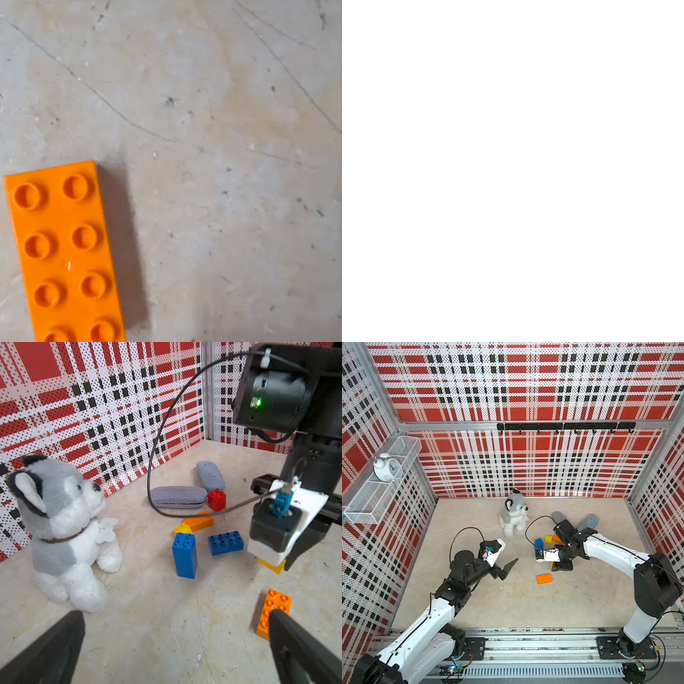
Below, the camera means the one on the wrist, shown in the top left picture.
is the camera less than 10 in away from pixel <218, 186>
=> yes
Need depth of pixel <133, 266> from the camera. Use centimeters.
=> Estimated at 16.2 cm.
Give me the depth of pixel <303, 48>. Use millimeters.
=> Estimated at 175 mm.
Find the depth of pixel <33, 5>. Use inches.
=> About 6.4 in from the camera.
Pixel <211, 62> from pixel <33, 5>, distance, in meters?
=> Roughly 0.071 m.
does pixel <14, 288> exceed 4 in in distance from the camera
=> yes
